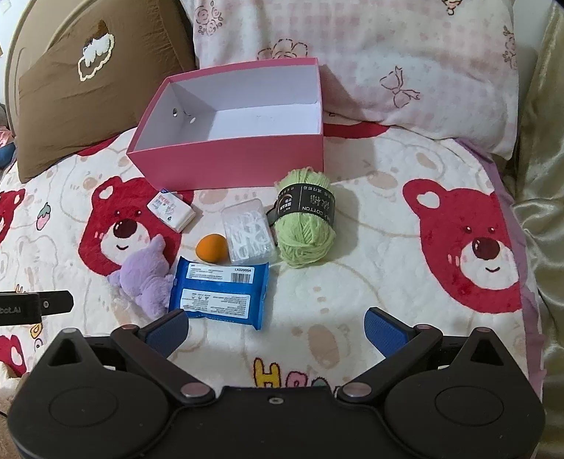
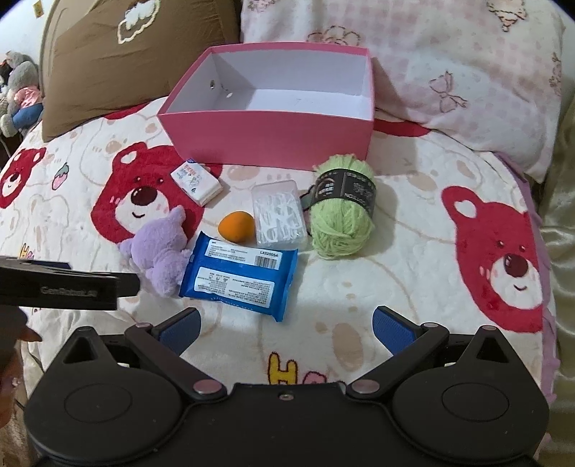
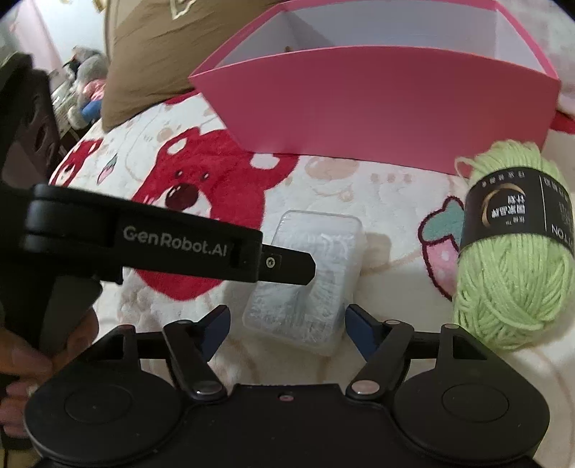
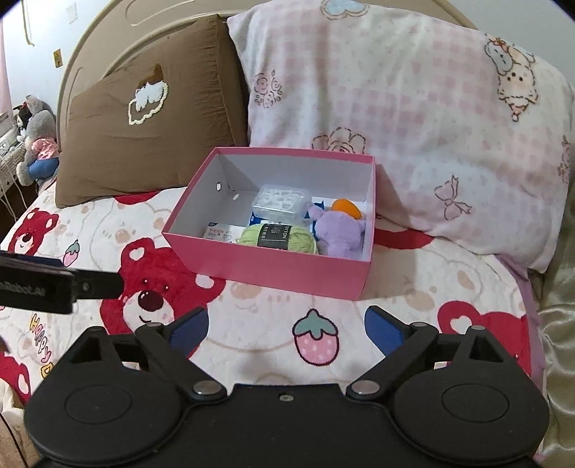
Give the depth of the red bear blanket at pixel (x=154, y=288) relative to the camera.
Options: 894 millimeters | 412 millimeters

412 millimeters

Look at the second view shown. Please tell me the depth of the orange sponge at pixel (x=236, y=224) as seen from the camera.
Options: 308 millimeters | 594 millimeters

308 millimeters

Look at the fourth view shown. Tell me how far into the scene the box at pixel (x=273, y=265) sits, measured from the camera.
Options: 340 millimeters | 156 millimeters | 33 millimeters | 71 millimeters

340 millimeters

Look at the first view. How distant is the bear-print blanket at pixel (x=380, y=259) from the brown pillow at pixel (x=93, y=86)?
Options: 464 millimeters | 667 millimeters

667 millimeters

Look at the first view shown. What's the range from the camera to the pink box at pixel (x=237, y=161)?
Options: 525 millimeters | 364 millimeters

364 millimeters

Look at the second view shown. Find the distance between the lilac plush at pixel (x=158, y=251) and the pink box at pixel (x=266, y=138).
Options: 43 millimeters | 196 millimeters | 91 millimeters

196 millimeters

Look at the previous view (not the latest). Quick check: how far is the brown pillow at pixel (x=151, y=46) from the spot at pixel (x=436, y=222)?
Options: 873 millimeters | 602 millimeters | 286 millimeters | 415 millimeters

602 millimeters

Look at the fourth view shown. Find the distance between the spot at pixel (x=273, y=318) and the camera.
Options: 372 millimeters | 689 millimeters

372 millimeters

